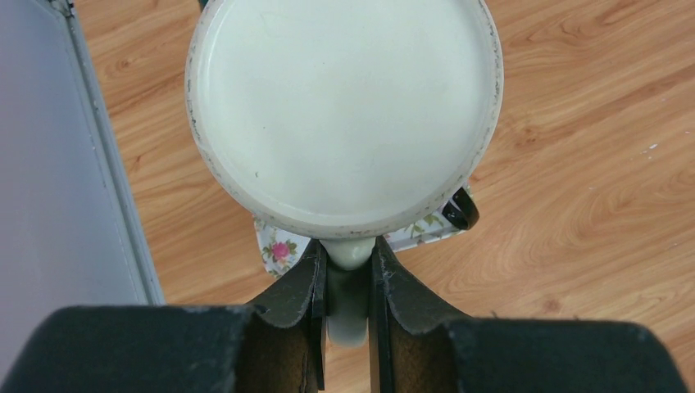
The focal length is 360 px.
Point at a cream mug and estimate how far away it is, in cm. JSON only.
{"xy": [343, 90], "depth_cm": 10.7}
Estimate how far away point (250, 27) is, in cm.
10.8
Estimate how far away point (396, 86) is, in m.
0.11
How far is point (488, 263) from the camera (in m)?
0.34
